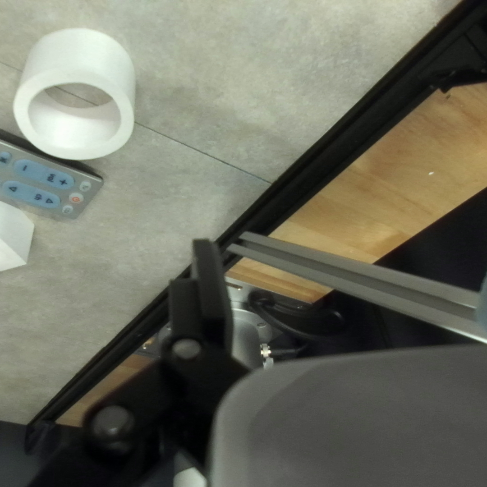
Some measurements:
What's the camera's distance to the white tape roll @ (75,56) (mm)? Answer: 253 mm, roughly.
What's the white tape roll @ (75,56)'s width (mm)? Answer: 62 mm wide.
